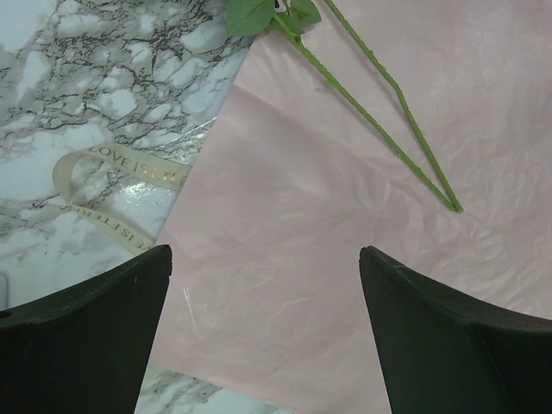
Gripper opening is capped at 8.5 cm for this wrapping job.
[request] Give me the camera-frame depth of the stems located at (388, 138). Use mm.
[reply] Approx. 319 mm.
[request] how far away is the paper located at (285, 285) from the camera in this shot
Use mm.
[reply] Approx. 331 mm.
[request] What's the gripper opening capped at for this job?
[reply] The gripper opening is capped at 8.5 cm.
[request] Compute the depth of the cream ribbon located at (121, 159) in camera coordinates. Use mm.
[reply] Approx. 293 mm.
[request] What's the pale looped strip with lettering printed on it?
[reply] A cream ribbon
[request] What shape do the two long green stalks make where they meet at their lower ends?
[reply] They come together in a narrow V shape.
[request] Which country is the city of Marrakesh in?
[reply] Marrakesh is in Morocco.
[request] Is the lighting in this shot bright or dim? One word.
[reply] Dim
